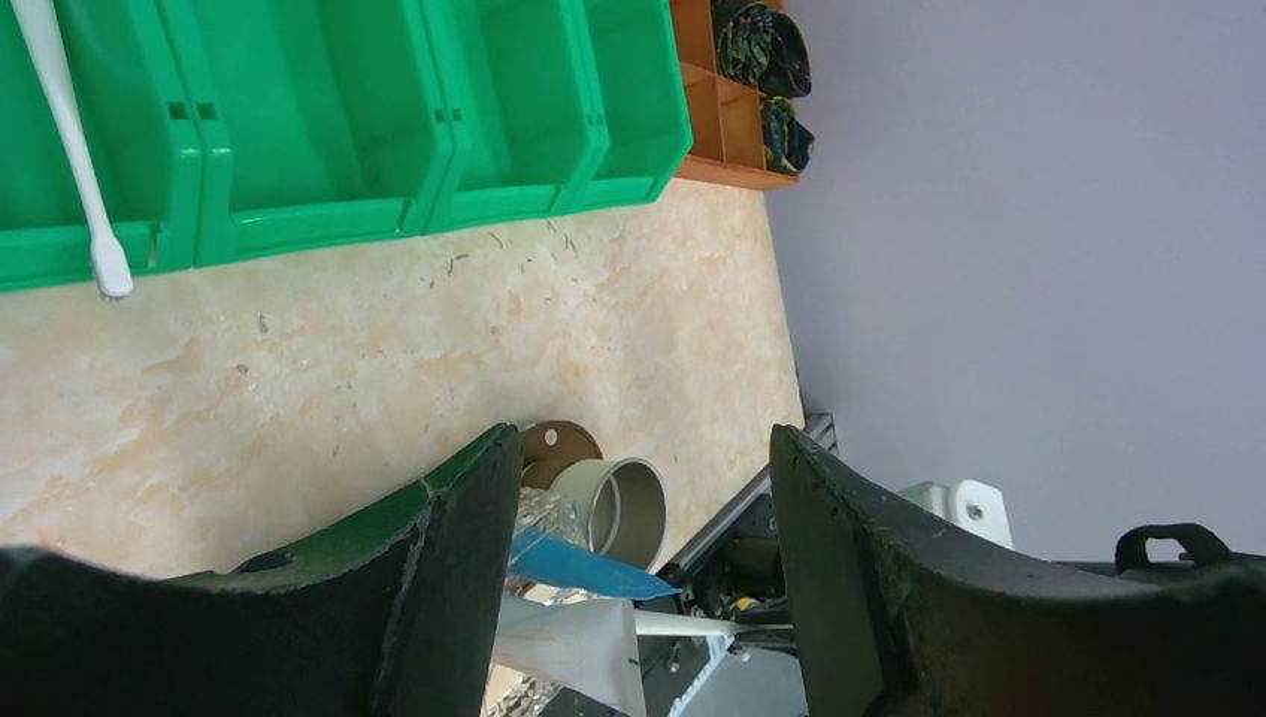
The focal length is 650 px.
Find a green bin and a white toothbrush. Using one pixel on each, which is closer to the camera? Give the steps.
Green bin: pixel (309, 75), depth ≈ 36.1 cm
White toothbrush: pixel (117, 272), depth ≈ 24.8 cm
Depths: 24.8 < 36.1
Closer: white toothbrush
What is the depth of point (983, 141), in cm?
69.6
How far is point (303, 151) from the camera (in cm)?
35.7
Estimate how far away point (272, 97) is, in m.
0.346
